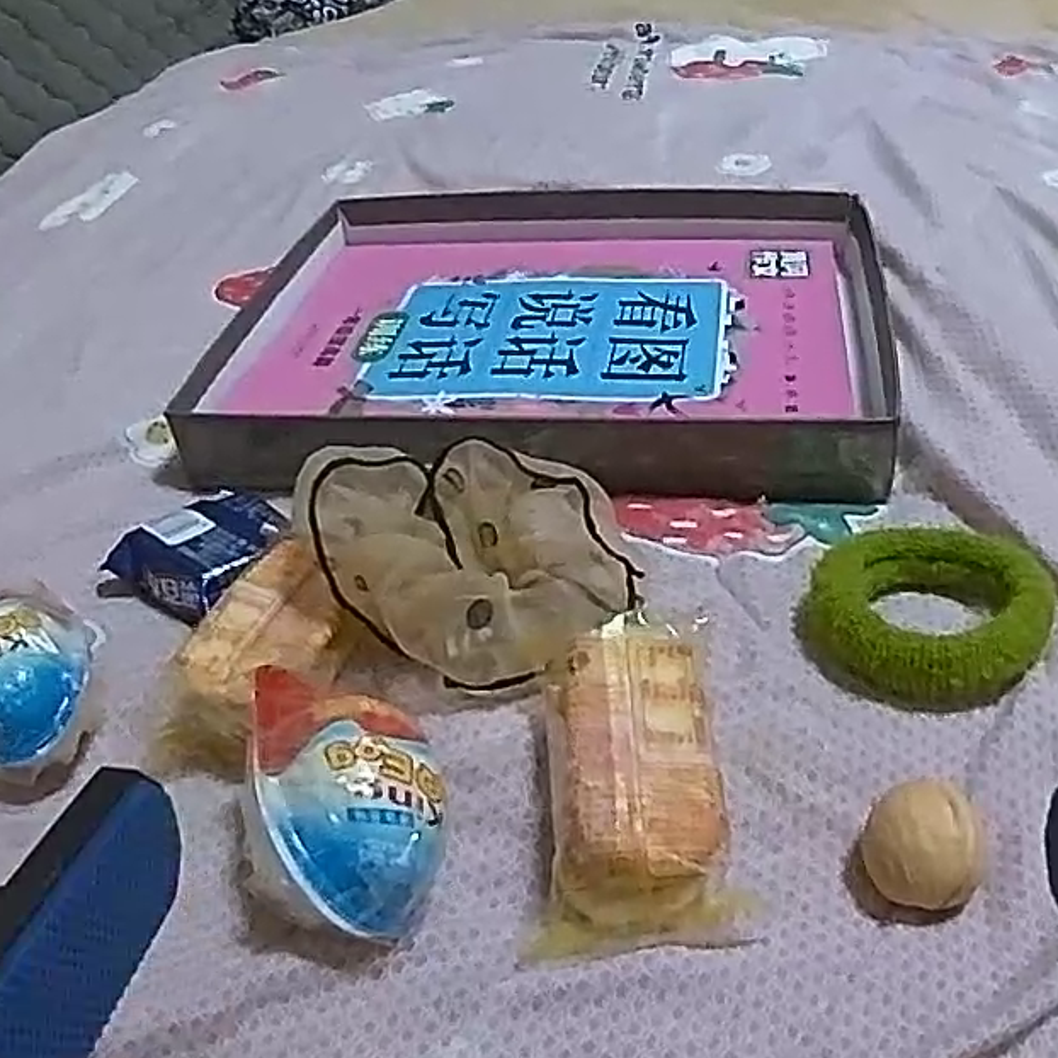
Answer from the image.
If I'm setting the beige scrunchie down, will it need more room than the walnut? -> yes
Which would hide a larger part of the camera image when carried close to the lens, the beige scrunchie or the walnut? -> the beige scrunchie
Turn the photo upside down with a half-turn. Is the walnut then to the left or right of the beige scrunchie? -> left
